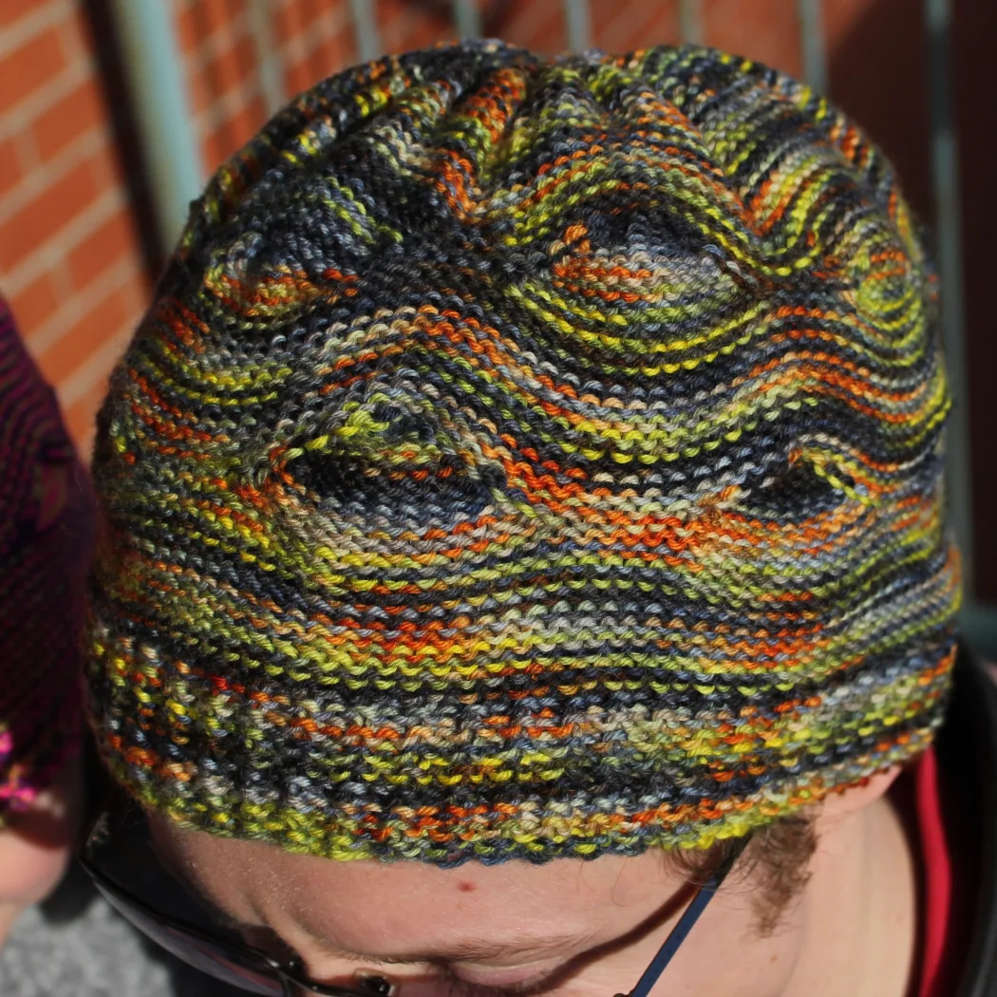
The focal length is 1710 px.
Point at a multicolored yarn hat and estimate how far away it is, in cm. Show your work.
Pixel: (526, 466)
Edge pixels: (96, 712), (921, 252)
Span in pixels = sqrt((921 - 96)^2 + (712 - 252)^2) = 945 px
True span ≈ 23.0 cm
Distance = focal length * true span / span in pixels = 1710 * 23.0 / 945 = 41.6 cm
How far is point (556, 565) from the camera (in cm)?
40.8
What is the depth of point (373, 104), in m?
0.450
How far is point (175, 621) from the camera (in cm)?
42.4
